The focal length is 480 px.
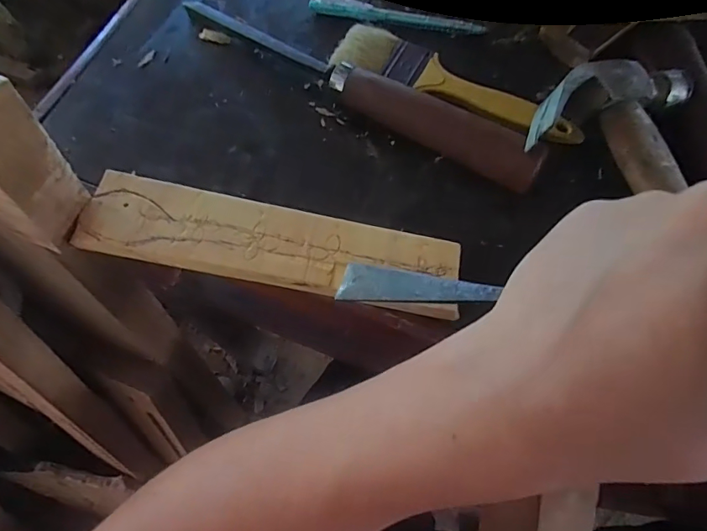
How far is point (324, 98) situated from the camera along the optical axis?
34.2cm

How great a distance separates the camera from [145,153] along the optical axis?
1.100 feet

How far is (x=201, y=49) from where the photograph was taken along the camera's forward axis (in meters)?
0.367

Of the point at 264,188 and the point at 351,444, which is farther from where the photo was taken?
the point at 264,188

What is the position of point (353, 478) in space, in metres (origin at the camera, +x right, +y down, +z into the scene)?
(0.000, 0.070, 0.156)

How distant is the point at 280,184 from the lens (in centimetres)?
31.8

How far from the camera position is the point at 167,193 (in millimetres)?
298

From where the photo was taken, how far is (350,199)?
0.312 metres

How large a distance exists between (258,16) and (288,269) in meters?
0.226

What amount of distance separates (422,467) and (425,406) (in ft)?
0.059

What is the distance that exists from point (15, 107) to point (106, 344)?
325mm

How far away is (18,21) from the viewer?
4.577 feet

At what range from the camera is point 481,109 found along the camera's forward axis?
1.015 ft

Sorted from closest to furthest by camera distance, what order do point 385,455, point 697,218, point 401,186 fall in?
point 697,218 → point 385,455 → point 401,186

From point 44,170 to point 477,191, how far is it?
0.836 ft

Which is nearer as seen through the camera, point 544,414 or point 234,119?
point 544,414

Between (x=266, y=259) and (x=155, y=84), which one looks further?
(x=155, y=84)

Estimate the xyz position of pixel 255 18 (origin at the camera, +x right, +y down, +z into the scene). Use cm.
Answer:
(-7.7, -19.5, 37.5)

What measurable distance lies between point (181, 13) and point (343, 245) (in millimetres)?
252

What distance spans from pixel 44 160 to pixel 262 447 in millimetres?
199

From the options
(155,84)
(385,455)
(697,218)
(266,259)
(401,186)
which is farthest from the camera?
(155,84)

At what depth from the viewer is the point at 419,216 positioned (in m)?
0.305

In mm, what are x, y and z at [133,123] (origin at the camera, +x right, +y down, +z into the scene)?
(-159, -102, 344)
